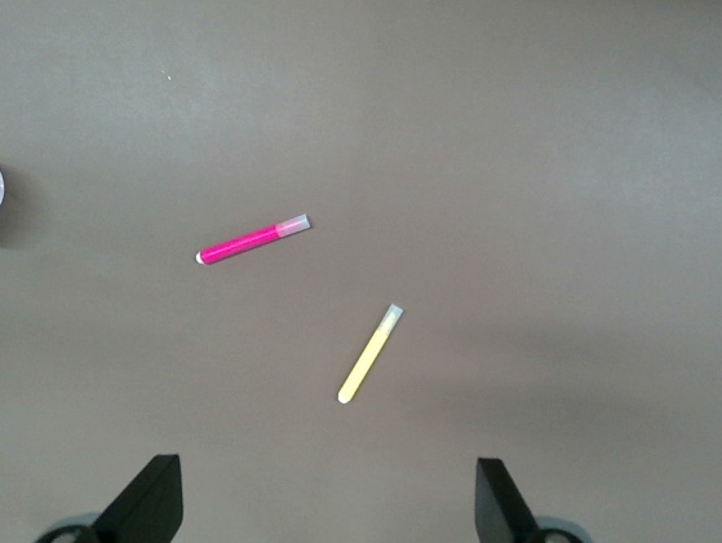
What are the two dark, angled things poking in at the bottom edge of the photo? The gripper's fingers
which one closer to camera, the point at (432, 535) or the point at (464, 82)? Tell me briefly. The point at (464, 82), by the look of it.
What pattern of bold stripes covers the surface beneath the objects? No stripes; the surface is plain
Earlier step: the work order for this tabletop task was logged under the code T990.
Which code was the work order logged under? The work order was logged under the code T990.
Tell me the distance from the viewpoint to the point at (477, 371). Answer in a sentence. It's 58.9 cm away.
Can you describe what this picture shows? Two slim marker-like sticks, one magenta-pink and one yellow, lie apart on a plain gray-brown surface, with two black gripper fingers at the bottom edge.
Range to the point at (381, 212)? Tell me briefly. Maybe 56.2 cm.
